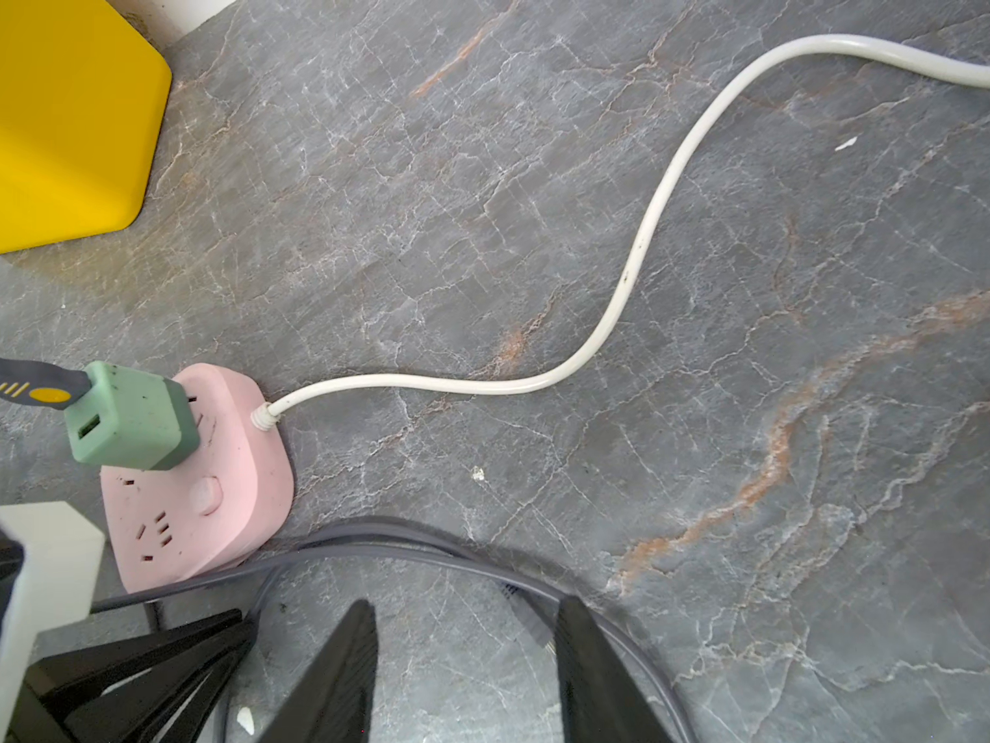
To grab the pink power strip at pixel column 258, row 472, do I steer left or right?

left

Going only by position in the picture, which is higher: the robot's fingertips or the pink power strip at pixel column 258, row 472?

the pink power strip at pixel column 258, row 472

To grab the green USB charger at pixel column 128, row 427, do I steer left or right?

left

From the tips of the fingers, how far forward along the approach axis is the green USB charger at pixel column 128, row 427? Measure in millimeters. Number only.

98

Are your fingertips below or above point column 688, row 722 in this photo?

above

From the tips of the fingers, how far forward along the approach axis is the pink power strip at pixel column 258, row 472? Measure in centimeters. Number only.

10.7

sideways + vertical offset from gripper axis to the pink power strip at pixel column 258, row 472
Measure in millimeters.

left by 97 and down by 44

